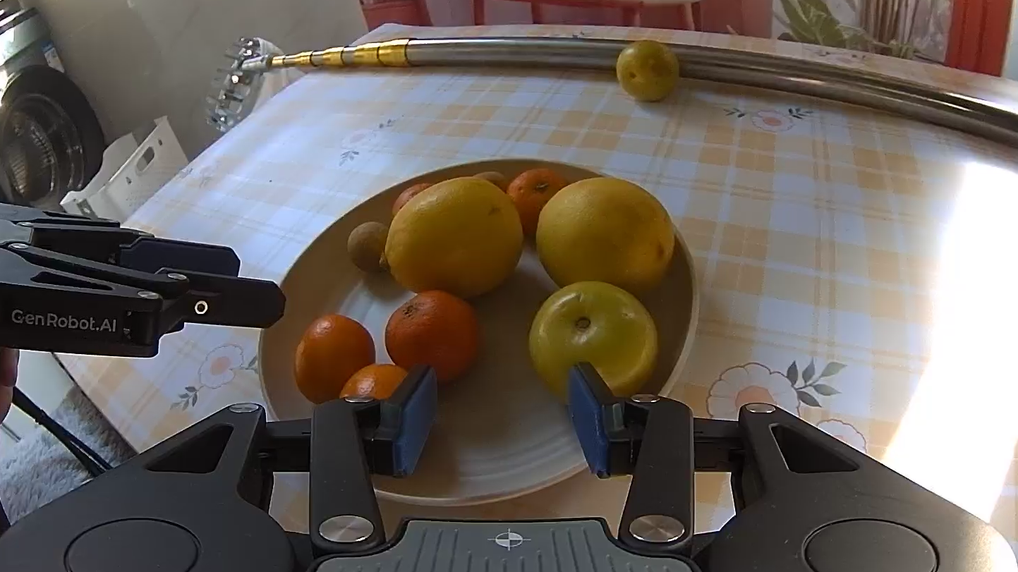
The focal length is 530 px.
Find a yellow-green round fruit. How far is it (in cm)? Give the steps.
Pixel: (592, 337)
Endpoints: (528, 347), (657, 332)
Size in the image = sqrt((657 - 528)^2 + (347 - 332)^2) = 130 px
Actual size: about 4.7 cm
Depth = focal length * actual size / size in the image = 530 * 4.7 / 130 = 19.2 cm
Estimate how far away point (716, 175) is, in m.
0.302
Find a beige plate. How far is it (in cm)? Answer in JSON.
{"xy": [498, 455], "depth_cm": 19.0}
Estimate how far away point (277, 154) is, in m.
0.434
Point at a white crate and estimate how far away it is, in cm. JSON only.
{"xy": [131, 174], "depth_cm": 97.3}
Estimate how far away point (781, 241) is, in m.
0.250
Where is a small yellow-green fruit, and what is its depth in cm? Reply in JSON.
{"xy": [647, 70], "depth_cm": 35.6}
